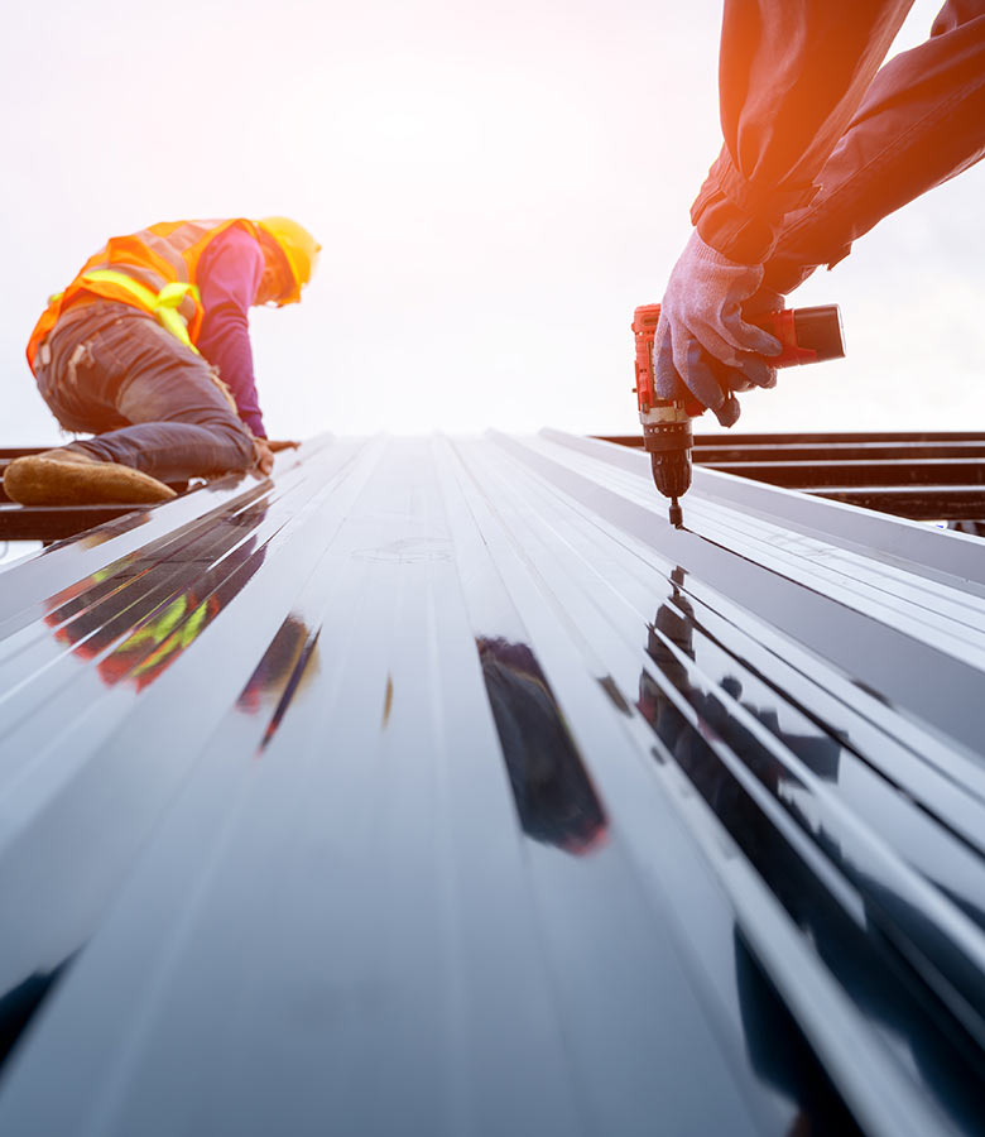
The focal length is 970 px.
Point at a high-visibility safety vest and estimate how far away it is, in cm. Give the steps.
Position in the image: (144, 278)
Edges: (30, 334), (258, 233)
Size in pixels = sqrt((258 - 30)**2 + (334 - 233)**2) = 249 px
Actual size ~ 47.0 cm
Depth = focal length * actual size / size in pixels = 970 * 47.0 / 249 = 183.1 cm
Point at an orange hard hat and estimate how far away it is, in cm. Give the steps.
Position in the image: (293, 253)
Edges: (284, 217), (299, 298)
Size in pixels = sqrt((299 - 284)**2 + (298 - 217)**2) = 82 px
Actual size ~ 19.0 cm
Depth = focal length * actual size / size in pixels = 970 * 19.0 / 82 = 224.8 cm
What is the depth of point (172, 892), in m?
0.568
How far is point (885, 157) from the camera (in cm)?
99.9
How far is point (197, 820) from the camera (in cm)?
60.8
